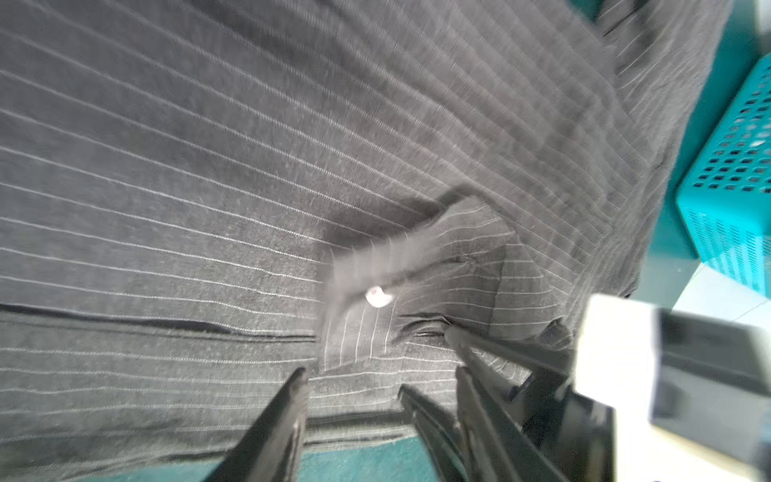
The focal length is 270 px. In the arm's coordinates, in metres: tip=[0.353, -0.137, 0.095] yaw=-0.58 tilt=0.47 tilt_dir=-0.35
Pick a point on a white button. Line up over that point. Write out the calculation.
White button: pixel (378, 298)
Going straight down, the gripper lands at: (318, 278)
Gap right in the picture ≈ 0.039 m
Gap up in the picture ≈ -0.022 m
Picture right, in the arm's axes = (cos(yaw), sin(yaw)) = (cos(-0.58), sin(-0.58)) = (0.836, -0.548)
Picture up, in the arm's axes = (-sin(yaw), cos(yaw)) = (0.548, 0.836)
Move = gap right × picture right + gap up × picture up = 0.039 × (0.836, -0.548) + (-0.022) × (0.548, 0.836) = (0.021, -0.040) m
Goal = tip + move = (0.353, -0.137) + (0.021, -0.040) = (0.374, -0.177) m
Distance to move = √(0.021² + (-0.040)²) = 0.045 m
Already lined up (within 0.02 m)? 0.045 ≥ 0.02, so no
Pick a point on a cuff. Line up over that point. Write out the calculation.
Cuff: pixel (416, 268)
Going straight down, the gripper lands at: (318, 278)
Gap right in the picture ≈ 0.070 m
Gap up in the picture ≈ -0.009 m (measured parallel to the ground, though from here the point appears above the landing spot)
Picture right, in the arm's axes = (cos(yaw), sin(yaw)) = (cos(-0.58), sin(-0.58)) = (0.836, -0.548)
Picture up, in the arm's axes = (-sin(yaw), cos(yaw)) = (0.548, 0.836)
Move = gap right × picture right + gap up × picture up = 0.070 × (0.836, -0.548) + (-0.009) × (0.548, 0.836) = (0.054, -0.046) m
Goal = tip + move = (0.353, -0.137) + (0.054, -0.046) = (0.407, -0.183) m
Distance to move = √(0.054² + (-0.046)²) = 0.071 m
Already lined up (within 0.02 m)? 0.071 ≥ 0.02, so no
